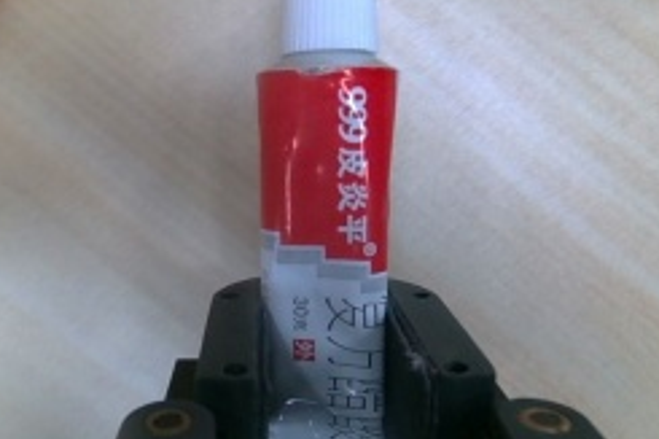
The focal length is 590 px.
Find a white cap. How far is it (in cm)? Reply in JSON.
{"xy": [332, 12], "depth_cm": 8.0}
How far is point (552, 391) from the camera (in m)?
0.12
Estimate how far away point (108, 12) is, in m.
0.11
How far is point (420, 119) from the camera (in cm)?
11.0
